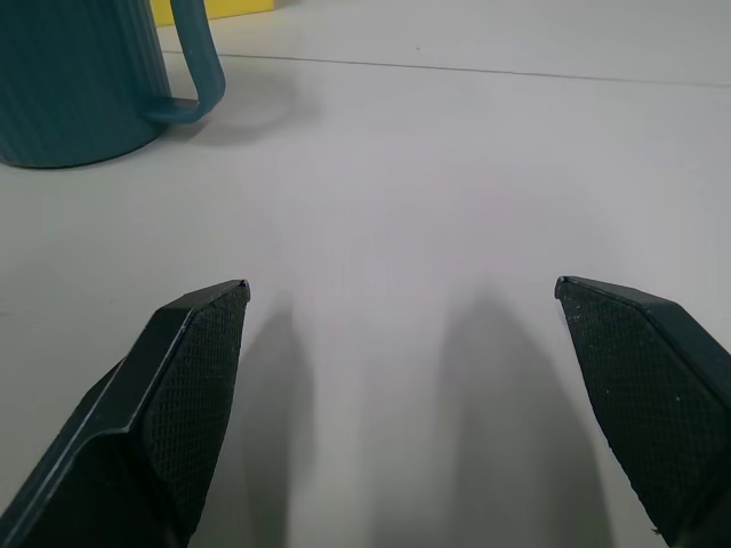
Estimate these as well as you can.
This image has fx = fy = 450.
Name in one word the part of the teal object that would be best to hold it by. Handle
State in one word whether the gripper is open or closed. Open
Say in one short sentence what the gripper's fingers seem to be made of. They seem to be made of black plastic or rubber with textured inner pads.
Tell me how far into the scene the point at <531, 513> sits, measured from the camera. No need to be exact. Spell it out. eighty-six millimetres
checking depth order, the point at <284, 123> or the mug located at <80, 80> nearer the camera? the mug located at <80, 80>
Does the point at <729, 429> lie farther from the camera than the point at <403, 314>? nope
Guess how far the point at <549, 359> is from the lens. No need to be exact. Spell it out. one hundred ten millimetres
